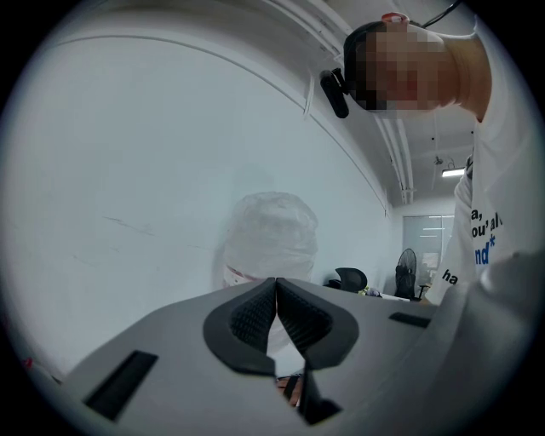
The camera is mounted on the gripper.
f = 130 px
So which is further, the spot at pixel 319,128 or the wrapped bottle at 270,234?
The spot at pixel 319,128, it's more distant.
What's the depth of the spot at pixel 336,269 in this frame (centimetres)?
I'd estimate 69.6 cm.
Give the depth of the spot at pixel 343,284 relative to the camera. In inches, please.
About 23.1 in.
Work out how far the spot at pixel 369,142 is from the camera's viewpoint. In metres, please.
I'd say 1.483 m.
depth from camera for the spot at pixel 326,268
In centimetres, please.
Looks like 75.7 cm.
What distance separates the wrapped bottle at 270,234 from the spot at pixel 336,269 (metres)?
I get 0.646 m.
